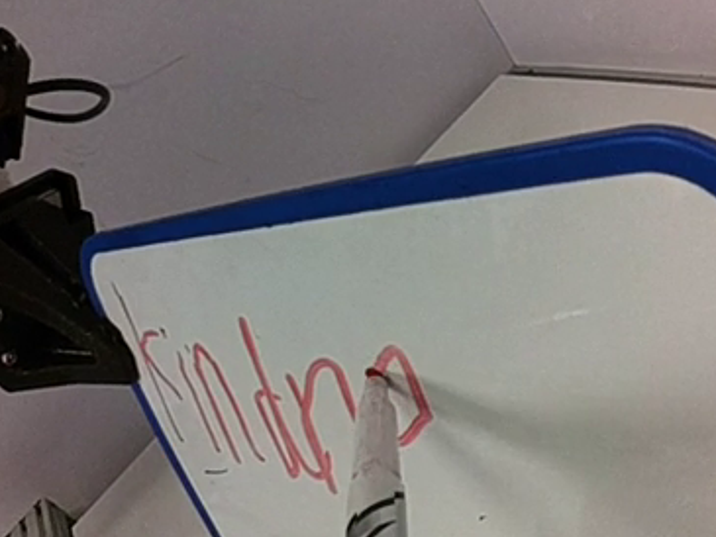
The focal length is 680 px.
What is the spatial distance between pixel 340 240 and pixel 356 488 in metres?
0.050

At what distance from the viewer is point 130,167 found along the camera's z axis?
621 mm

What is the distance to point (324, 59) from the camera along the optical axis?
0.690 metres

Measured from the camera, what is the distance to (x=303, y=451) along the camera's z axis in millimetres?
180

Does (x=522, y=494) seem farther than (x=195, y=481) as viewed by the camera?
No

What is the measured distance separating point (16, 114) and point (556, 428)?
0.211 m

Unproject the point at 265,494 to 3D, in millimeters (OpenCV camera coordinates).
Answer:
(-30, 73, 209)

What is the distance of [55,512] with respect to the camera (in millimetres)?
645

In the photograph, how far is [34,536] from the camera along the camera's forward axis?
621mm

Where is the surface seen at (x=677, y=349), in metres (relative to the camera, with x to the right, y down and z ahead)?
(0.050, 0.013, 0.098)

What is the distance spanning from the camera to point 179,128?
2.085 ft

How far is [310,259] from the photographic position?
143mm

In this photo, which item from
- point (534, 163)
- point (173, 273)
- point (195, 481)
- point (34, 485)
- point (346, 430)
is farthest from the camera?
point (34, 485)

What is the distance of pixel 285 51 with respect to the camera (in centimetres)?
66.8

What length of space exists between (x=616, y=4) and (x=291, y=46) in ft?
1.093

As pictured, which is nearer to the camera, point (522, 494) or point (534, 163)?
point (534, 163)

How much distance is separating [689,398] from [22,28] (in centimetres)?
61.6

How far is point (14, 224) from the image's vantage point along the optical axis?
24.5 cm

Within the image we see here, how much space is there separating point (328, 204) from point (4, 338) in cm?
17.8

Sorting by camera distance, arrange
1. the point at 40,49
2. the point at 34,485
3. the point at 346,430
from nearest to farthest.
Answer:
the point at 346,430 → the point at 40,49 → the point at 34,485

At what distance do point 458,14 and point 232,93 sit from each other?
29.3 centimetres

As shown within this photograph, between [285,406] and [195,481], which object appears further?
[195,481]

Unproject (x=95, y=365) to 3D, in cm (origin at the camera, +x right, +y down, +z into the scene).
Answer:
(-9.6, 3.6, 23.3)
